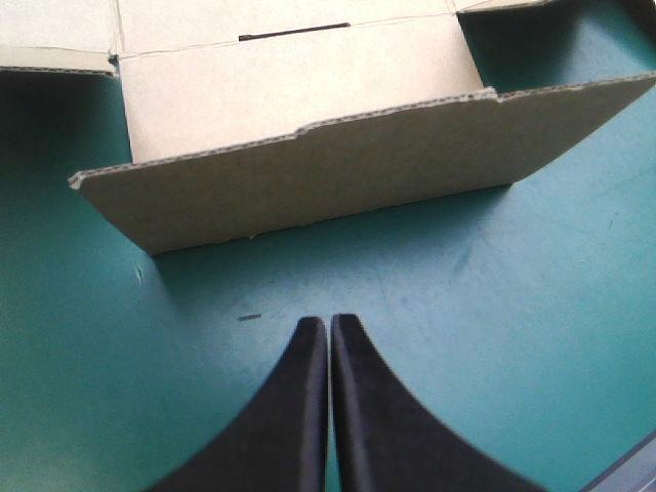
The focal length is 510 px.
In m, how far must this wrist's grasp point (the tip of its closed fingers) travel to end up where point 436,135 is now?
0.085

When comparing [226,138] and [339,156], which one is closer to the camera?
[339,156]

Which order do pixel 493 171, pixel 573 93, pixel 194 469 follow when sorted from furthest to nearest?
pixel 493 171 → pixel 573 93 → pixel 194 469

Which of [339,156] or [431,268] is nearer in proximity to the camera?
[339,156]

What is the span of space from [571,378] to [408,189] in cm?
10.9

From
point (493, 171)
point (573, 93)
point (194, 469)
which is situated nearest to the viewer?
point (194, 469)

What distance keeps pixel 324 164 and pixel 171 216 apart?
0.194ft

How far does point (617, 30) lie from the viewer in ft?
0.958

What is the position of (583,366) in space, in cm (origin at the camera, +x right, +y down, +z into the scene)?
(11.4, 6.4, 22.5)

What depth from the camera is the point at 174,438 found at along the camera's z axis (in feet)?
0.659

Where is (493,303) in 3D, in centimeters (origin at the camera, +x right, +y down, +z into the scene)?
(7.7, 3.8, 23.1)

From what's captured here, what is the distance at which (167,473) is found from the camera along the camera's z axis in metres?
0.196

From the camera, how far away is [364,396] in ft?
0.268

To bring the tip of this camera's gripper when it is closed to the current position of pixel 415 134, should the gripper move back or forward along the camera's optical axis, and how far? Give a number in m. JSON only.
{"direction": "forward", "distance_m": 0.044}

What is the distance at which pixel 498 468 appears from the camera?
0.061 meters

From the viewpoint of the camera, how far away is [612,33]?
29.1 centimetres

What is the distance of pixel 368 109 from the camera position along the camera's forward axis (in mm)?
259

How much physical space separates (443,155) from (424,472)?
0.468 feet

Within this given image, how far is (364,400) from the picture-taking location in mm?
81

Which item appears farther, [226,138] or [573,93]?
[226,138]

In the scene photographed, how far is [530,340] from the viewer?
0.745 ft

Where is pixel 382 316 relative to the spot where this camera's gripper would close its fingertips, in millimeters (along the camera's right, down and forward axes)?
(25, 11, 105)

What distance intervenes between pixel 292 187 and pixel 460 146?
6.3 cm

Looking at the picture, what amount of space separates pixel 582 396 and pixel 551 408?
0.015 m

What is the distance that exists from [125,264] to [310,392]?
0.531ft

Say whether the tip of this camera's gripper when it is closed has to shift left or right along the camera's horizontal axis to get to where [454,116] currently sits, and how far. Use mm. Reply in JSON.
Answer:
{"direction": "right", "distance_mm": 39}

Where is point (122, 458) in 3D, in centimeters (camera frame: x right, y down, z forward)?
(-7.7, 9.2, 19.7)
